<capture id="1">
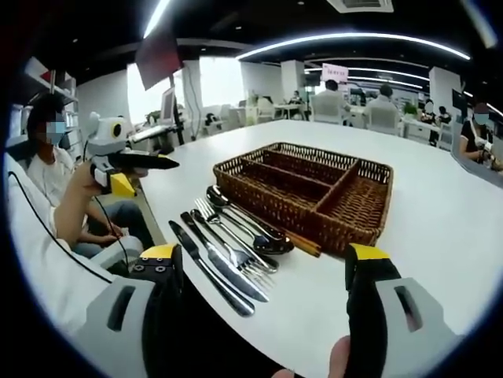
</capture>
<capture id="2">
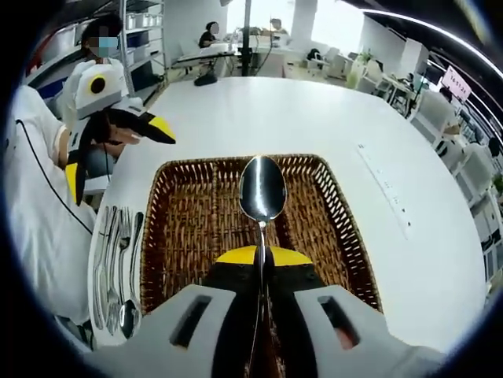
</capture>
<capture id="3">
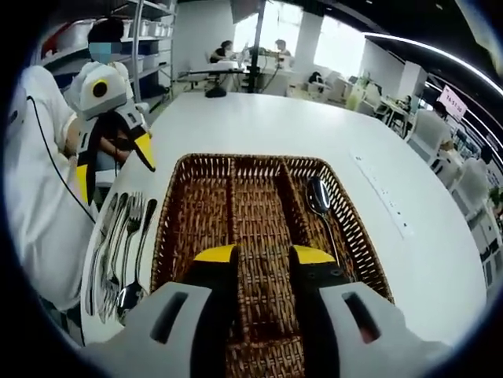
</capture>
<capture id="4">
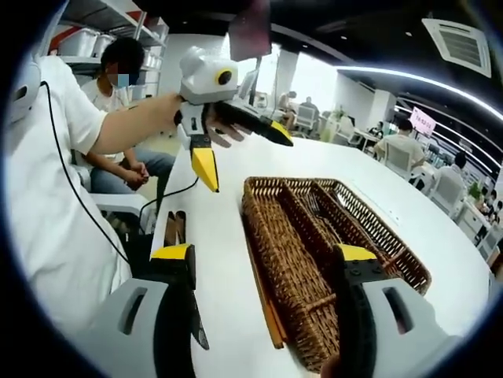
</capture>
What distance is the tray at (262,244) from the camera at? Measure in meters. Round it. 0.2 m.
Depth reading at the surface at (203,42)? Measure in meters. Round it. 2.6 m.
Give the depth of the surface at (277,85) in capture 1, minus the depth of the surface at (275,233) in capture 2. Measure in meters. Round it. 5.2 m.
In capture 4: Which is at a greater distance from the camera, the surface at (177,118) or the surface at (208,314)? The surface at (177,118).
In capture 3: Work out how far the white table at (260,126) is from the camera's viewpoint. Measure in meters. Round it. 0.5 m.
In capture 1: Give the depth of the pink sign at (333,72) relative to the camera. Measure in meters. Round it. 2.4 m.
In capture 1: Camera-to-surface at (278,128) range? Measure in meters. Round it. 1.0 m.
